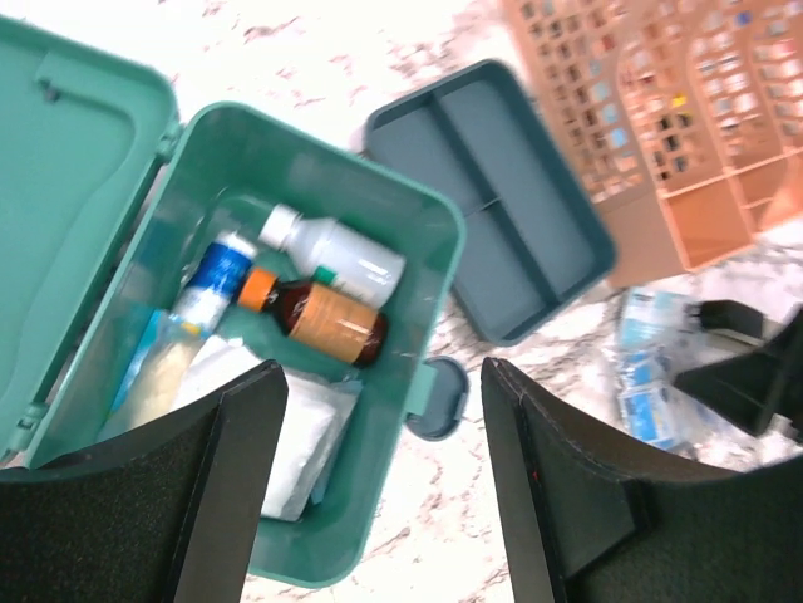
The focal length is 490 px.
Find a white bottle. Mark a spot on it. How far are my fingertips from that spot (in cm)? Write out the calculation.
Where the fingertips would meet: pixel (382, 369), depth ≈ 14.9 cm
White bottle: pixel (328, 251), depth ≈ 33.8 cm
Ahead = object depth - fingertip depth = 33.8 - 14.9 = 18.9 cm
Right of the fingertips ≈ -4.6 cm
Down from the fingertips ≈ -5.7 cm
Straight-line distance = √(ahead² + right² + down²) = √(18.9² + (-4.6)² + (-5.7)²) = 20.3 cm
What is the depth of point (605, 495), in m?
0.06
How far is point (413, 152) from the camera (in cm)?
41.4
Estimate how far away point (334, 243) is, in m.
0.34
